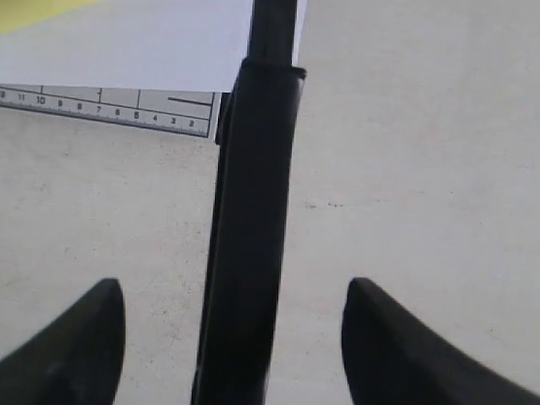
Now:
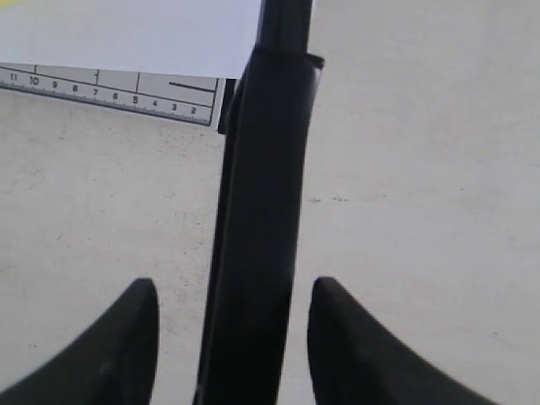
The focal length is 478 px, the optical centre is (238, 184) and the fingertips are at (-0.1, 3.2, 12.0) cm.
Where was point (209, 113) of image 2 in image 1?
[206, 125]
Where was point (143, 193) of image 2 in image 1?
[146, 204]
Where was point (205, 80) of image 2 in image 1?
[202, 94]
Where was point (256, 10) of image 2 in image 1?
[247, 27]
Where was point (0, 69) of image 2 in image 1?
[9, 90]
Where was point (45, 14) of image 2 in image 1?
[49, 37]
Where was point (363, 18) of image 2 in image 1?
[350, 33]
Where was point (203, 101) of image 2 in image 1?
[201, 114]
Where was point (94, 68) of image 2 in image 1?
[97, 87]
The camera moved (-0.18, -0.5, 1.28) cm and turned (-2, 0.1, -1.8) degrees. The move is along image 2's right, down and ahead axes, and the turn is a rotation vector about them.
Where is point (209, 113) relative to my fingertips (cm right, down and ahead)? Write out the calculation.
In image 1: (206, 125)
Lens distortion: small
Corrected for the turn = (206, 125) rotated by (2, -0.1, 1.8) degrees = (207, 107)
Parallax in y = 107 - 113 = -6 px, too small to triangulate
Depth by eye ≈ 25.2 cm
Right of the camera = (x - centre x) × depth / focal length = (209 - 238) × 25.2 / 478 = -1.5 cm
Down from the camera = (y - centre y) × depth / focal length = (113 - 184) × 25.2 / 478 = -3.7 cm
Offset = (right, down, depth) - fingertips = (-1.5, -3.7, 25.2) - (-0.1, 3.2, 12.0) = (-1.4, -6.9, 13.2) cm
Between the fingers? no
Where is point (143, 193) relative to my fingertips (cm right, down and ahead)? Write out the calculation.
In image 1: (146, 204)
Lens distortion: small
Corrected for the turn = (146, 204) rotated by (2, -0.1, 1.8) degrees = (145, 184)
Parallax in y = 184 - 193 = -9 px, too small to triangulate
Depth by eye ≈ 29.7 cm
Right of the camera = (x - centre x) × depth / focal length = (143 - 238) × 29.7 / 478 = -5.9 cm
Down from the camera = (y - centre y) × depth / focal length = (193 - 184) × 29.7 / 478 = 0.6 cm
Offset = (right, down, depth) - fingertips = (-5.9, 0.6, 29.7) - (-0.1, 3.2, 12.0) = (-5.8, -2.6, 17.7) cm
Between the fingers? no
